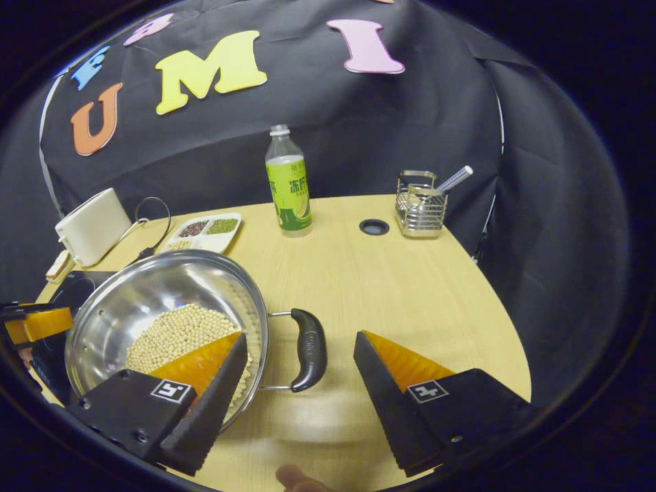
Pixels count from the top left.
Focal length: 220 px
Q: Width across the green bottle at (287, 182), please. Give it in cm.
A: 6.1 cm
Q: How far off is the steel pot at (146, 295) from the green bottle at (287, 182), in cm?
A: 28.8 cm
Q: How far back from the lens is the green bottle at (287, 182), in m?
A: 0.323 m
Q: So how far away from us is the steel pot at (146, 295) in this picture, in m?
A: 0.258 m
